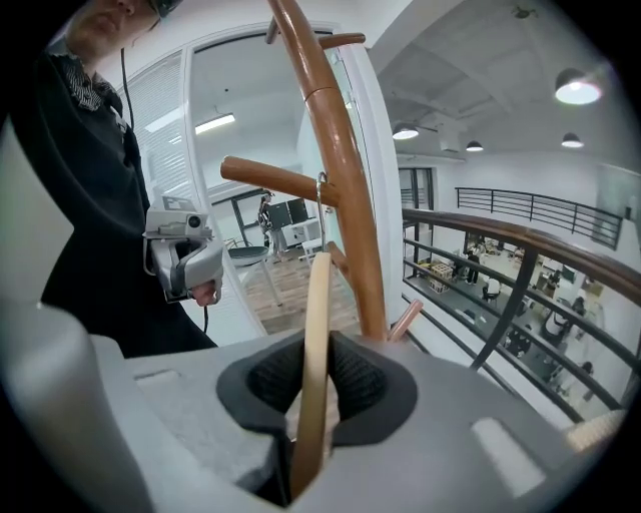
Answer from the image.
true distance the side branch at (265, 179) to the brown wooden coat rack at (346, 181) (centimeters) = 6.1
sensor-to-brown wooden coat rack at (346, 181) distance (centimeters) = 11.2
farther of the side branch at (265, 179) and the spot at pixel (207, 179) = spot at pixel (207, 179)
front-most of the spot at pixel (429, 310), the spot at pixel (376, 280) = spot at pixel (376, 280)
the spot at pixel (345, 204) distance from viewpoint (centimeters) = 12.0
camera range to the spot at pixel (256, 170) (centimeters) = 9.2
